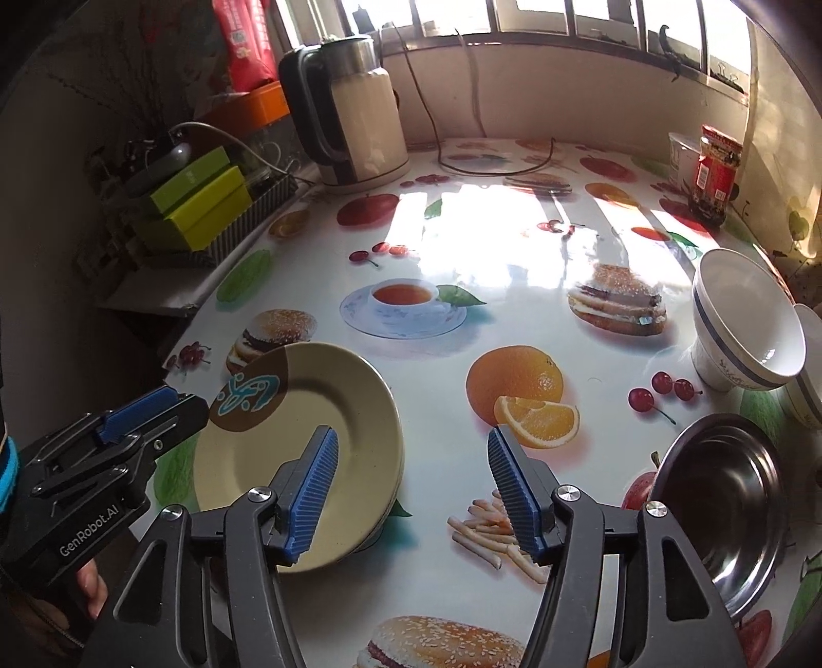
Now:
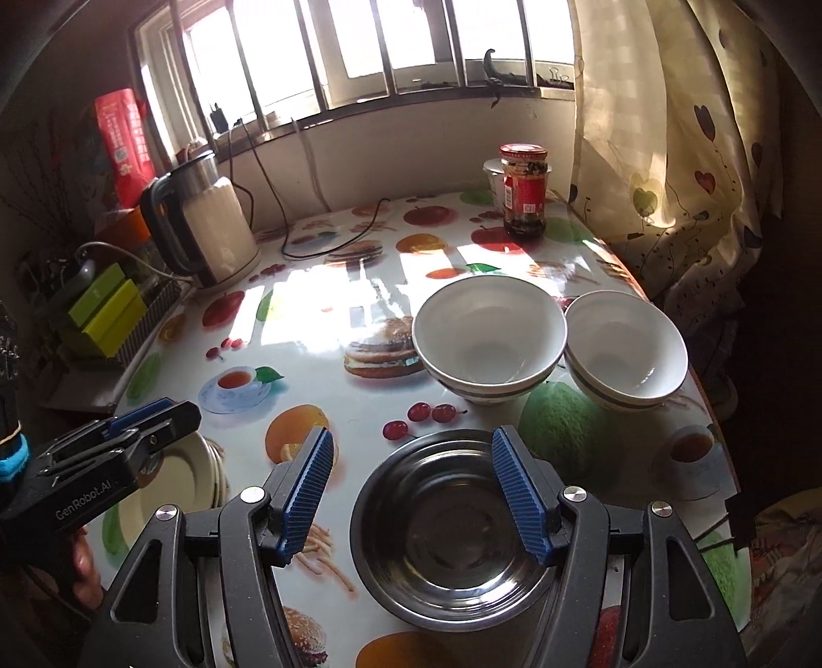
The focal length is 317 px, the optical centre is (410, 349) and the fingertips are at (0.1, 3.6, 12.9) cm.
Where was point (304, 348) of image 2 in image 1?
[508, 273]
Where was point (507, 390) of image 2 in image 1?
[781, 382]
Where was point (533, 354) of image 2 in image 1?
[765, 349]
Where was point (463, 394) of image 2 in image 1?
[741, 375]
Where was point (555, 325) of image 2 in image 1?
[784, 326]
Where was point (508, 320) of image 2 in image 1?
[751, 307]
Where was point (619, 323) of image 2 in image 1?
[809, 341]
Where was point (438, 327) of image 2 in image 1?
[710, 293]
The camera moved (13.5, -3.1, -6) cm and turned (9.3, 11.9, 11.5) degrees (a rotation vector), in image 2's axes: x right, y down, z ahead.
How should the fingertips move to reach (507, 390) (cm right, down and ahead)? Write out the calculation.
In image 1: (781, 382)
Lens distortion: too large to triangulate
Depth by eye ≈ 18.4 cm
Right of the camera ≈ 5.9 cm
Down from the camera ≈ 2.5 cm
From the fingertips = (right, down, depth) - fingertips = (5.9, 2.5, 18.4) - (0.1, 3.6, 12.9) = (5.8, -1.1, 5.5) cm
Would the fingertips close on that exact spot? no
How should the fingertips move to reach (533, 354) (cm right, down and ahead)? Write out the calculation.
In image 1: (765, 349)
Lens distortion: too large to triangulate
Depth by eye ≈ 23.0 cm
Right of the camera ≈ 9.4 cm
Down from the camera ≈ 0.4 cm
From the fingertips = (right, down, depth) - fingertips = (9.4, 0.4, 23.0) - (0.1, 3.6, 12.9) = (9.3, -3.2, 10.1) cm
Would the fingertips close on that exact spot? no
